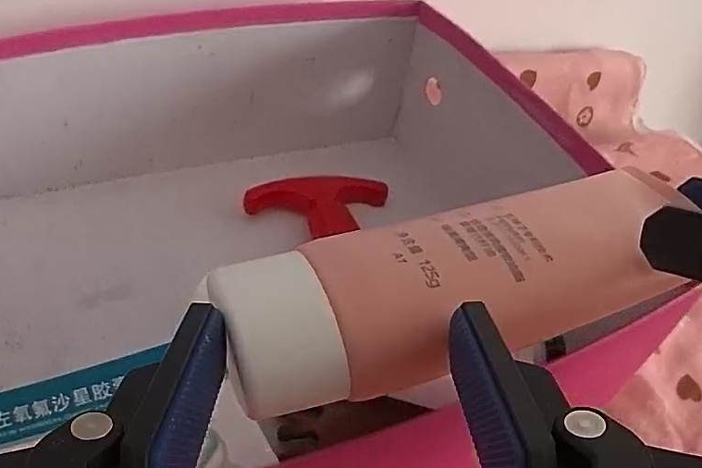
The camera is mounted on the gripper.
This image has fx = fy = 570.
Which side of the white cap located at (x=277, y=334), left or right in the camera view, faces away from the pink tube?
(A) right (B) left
B
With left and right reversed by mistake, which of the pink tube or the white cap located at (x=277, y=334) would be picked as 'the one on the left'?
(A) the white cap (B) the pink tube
B
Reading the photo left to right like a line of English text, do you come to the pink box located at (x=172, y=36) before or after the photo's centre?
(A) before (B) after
A
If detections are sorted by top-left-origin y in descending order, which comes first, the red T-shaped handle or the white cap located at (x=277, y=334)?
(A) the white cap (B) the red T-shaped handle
A
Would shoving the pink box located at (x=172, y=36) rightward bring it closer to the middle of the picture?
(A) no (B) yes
B
